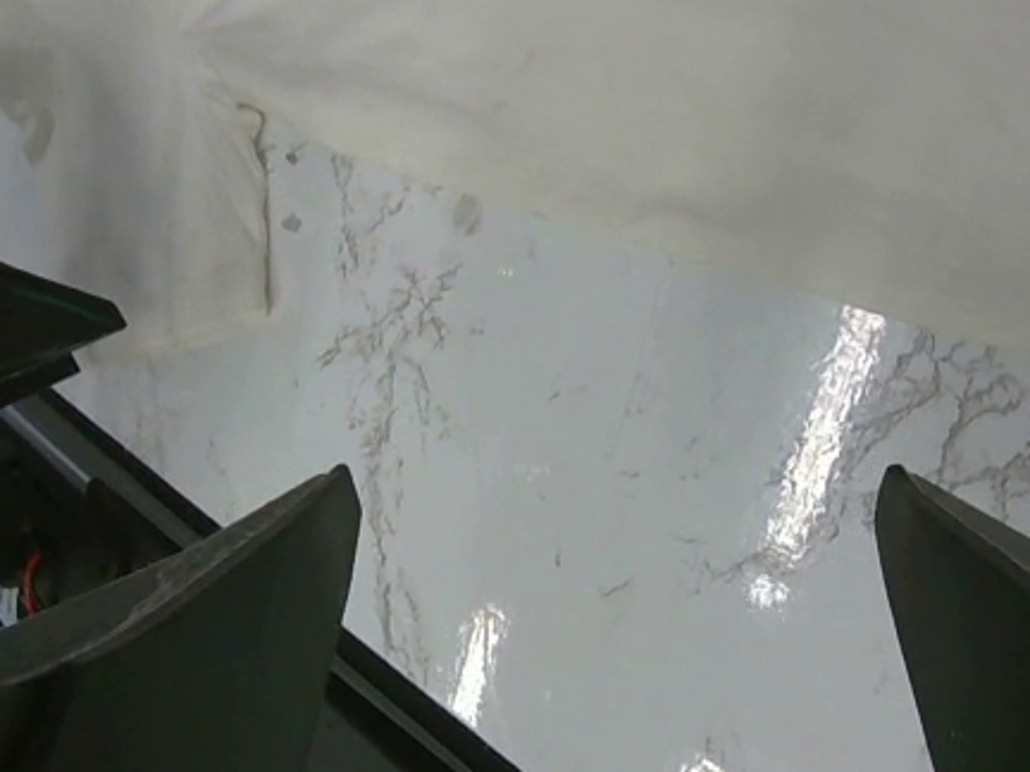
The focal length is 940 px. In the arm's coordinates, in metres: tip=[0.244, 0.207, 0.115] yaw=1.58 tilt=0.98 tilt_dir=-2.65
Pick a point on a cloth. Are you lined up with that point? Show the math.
Cloth: at (1019, 67)
Going straight down, the gripper lands at: (854, 434)
Error right in the picture ≈ 0.040 m
Error up in the picture ≈ 0.085 m
Picture right, in the arm's axes = (cos(yaw), sin(yaw)) = (cos(1.58), sin(1.58)) = (-0.009, 1.000)
Picture up, in the arm's axes = (-sin(yaw), cos(yaw)) = (-1.000, -0.009)
Move = error right · picture right + error up · picture up = 0.040 · (-0.009, 1.000) + 0.085 · (-1.000, -0.009) = (-0.085, 0.039) m
Target = tip + move = (0.244, 0.207) + (-0.085, 0.039) = (0.159, 0.246) m
Distance to move = √((-0.085)² + 0.039²) = 0.094 m
Lined up (within 0.02 m)? 0.094 ≥ 0.02, so no
